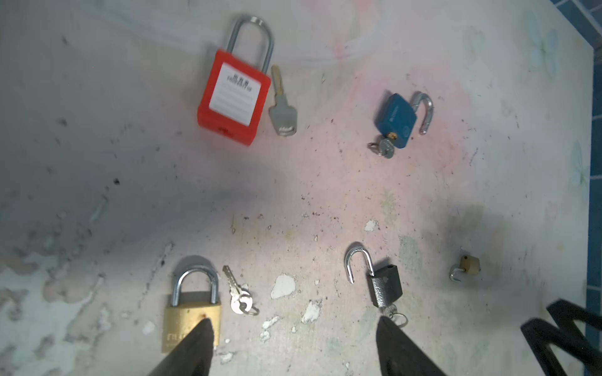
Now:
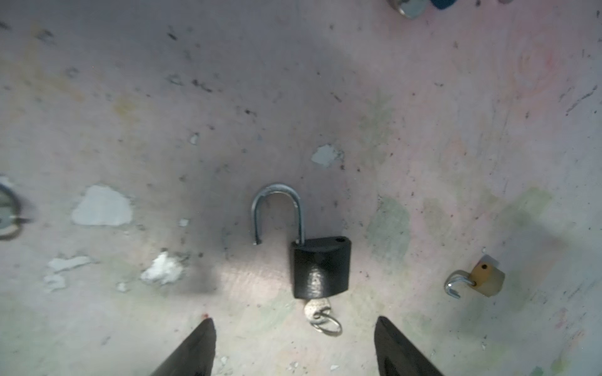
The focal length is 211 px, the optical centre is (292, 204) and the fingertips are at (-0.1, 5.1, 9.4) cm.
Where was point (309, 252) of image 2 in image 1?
[379, 278]
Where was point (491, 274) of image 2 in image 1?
[471, 261]
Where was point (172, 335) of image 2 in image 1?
[319, 354]
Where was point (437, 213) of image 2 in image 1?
[430, 235]
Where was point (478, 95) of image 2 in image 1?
[427, 173]
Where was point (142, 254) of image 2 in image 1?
[301, 306]
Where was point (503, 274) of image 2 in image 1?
[477, 259]
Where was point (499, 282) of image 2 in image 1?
[478, 264]
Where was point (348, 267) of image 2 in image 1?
[399, 280]
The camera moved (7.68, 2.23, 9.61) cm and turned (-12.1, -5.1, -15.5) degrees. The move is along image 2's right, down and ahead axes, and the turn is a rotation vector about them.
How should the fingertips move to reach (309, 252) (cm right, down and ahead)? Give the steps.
Same point in image 1: (379, 278)
Lens distortion: small
Corrected for the turn = (379, 278) rotated by (12.1, 5.1, 15.5) degrees = (379, 255)
Shift in x = 379 - 309 = 70 px
Pixels from centre = 379 - 292 = 87 px
Depth = (focal length · move right - pixels from centre · move ahead) / shift = (211 · 7.68 - 87 · 9.61) / 70 = (1620.48 - 836.07) / 70 = 784.41 / 70 = 11.2 cm
Right of the camera ≈ 0.9 cm
Down from the camera ≈ 2.3 cm
Offset = (right, down, depth) - fingertips = (0.9, 2.3, 11.2) - (-0.1, 5.1, 9.4) = (1.0, -2.8, 1.8) cm
Would the fingertips close on that exact spot? no
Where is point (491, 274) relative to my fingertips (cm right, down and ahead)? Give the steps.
Same point in image 1: (471, 261)
Lens distortion: small, but non-square pixels can throw off triangulation
Depth by eye ≈ 15.2 cm
Right of the camera ≈ 14.4 cm
Down from the camera ≈ 4.7 cm
Offset = (right, down, depth) - fingertips = (14.4, 4.7, 15.2) - (-0.1, 5.1, 9.4) = (14.5, -0.4, 5.8) cm
Would the fingertips close on that exact spot? no
